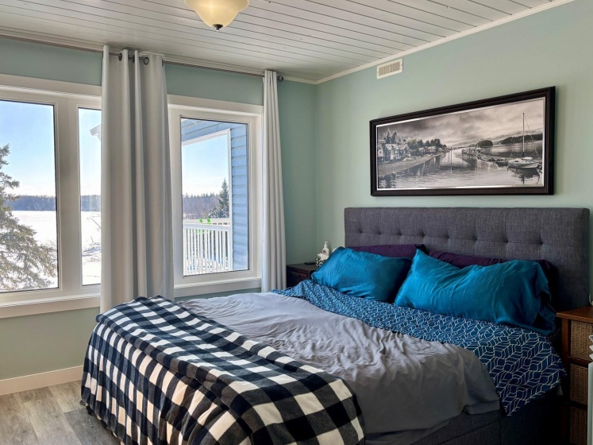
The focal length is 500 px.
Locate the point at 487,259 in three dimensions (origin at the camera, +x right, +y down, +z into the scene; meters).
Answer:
(1.20, 0.23, 3.20)

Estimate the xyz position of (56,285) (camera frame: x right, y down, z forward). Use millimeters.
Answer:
(-1789, 471, 3734)

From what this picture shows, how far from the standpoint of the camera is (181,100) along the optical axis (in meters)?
4.12

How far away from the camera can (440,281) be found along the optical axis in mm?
3061

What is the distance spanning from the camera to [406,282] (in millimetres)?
3281

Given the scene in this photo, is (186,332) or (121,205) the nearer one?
(186,332)

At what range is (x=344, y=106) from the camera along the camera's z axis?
456 centimetres

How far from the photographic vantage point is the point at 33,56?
11.5ft

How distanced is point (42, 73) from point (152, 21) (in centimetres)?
97

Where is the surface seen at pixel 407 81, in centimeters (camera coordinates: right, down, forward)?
(87, -111, 397)

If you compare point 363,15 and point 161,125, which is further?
point 161,125

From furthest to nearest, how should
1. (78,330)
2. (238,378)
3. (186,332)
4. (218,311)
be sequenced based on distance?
(78,330), (218,311), (186,332), (238,378)

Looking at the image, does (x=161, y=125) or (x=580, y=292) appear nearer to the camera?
(x=580, y=292)

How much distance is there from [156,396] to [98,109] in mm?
2516

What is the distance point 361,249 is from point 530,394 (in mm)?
1791

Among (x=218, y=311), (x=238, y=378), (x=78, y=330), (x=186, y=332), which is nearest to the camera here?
(x=238, y=378)

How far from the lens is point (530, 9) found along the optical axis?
3.10 meters

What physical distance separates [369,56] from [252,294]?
6.95 feet

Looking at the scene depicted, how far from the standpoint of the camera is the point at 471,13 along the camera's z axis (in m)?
3.17

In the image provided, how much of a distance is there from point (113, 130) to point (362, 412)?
2799mm

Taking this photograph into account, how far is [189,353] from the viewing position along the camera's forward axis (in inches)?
87.2

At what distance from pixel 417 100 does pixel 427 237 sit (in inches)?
42.0

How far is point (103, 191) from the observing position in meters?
3.66
